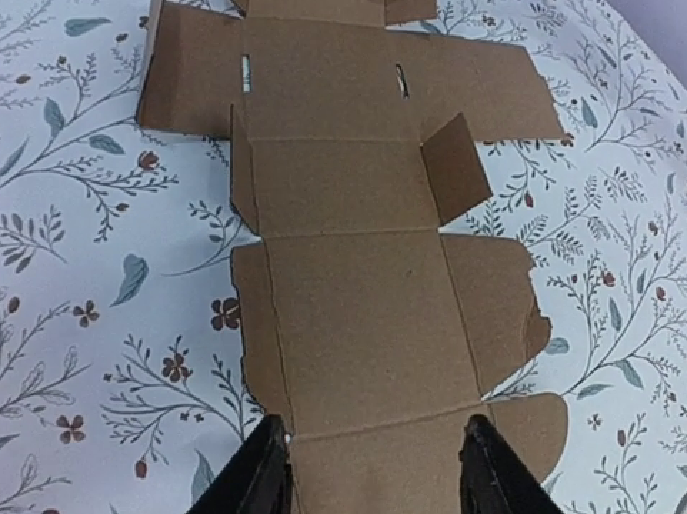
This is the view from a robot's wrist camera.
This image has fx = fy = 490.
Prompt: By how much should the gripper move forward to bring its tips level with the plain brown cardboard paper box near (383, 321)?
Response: 0.129 meters along the approach axis.

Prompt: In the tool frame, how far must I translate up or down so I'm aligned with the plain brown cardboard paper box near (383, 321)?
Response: It's 0.076 meters down.

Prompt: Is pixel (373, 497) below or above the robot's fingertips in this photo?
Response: In the photo, pixel (373, 497) is below the robot's fingertips.

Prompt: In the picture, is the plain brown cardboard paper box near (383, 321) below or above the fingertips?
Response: The plain brown cardboard paper box near (383, 321) appears above the fingertips in the picture.

